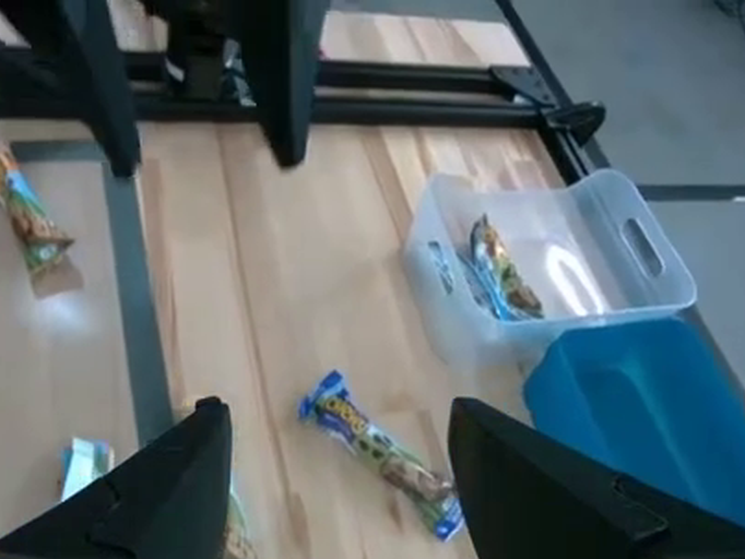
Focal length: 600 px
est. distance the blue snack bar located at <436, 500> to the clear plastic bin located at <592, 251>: 29.9 cm.
